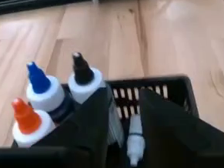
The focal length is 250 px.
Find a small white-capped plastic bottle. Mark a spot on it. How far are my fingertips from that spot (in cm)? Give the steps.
Where the fingertips would meet: at (125, 101), depth ≈ 11.0 cm
Small white-capped plastic bottle: at (135, 140), depth ≈ 22.9 cm
Ahead = object depth - fingertip depth = 22.9 - 11.0 = 11.9 cm
Right of the fingertips ≈ 2.0 cm
Down from the fingertips ≈ 5.7 cm
Straight-line distance = √(ahead² + right² + down²) = √(11.9² + 2.0² + 5.7²) = 13.3 cm
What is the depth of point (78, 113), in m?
0.079
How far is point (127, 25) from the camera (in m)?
0.406
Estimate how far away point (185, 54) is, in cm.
32.7
